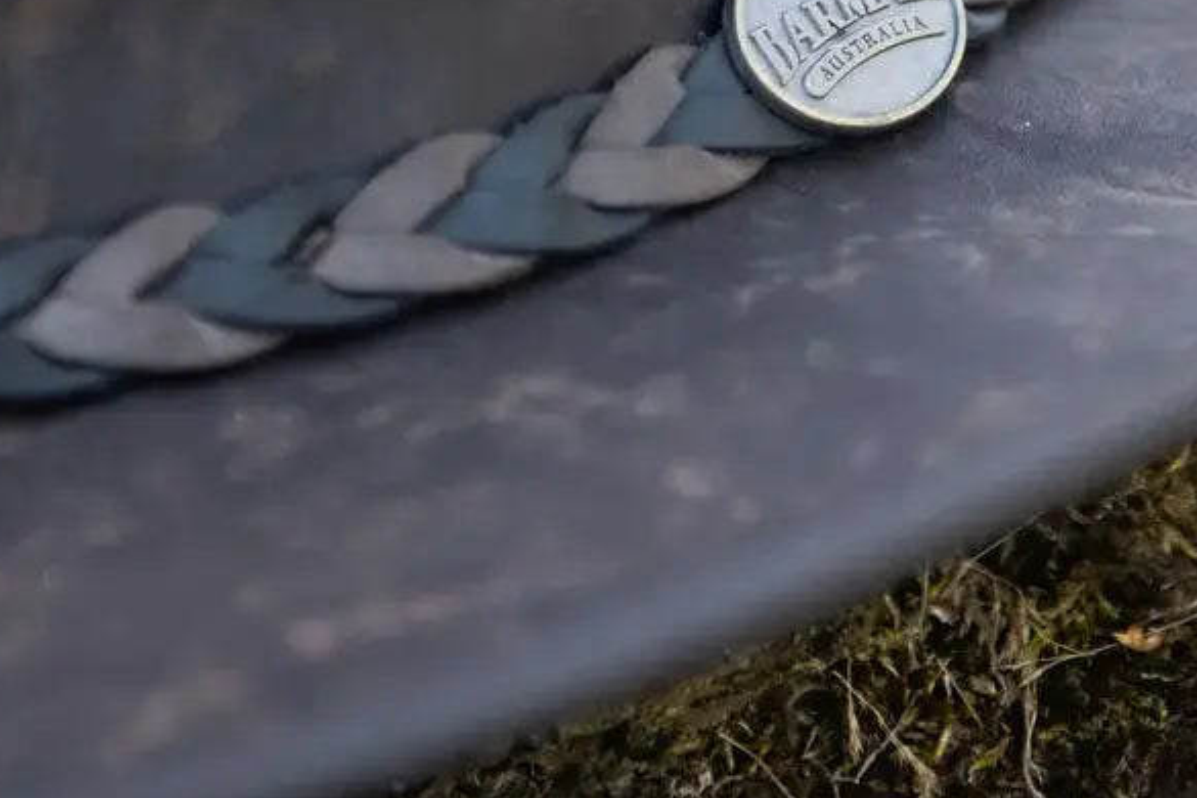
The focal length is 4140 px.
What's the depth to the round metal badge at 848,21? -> 0.385 meters.
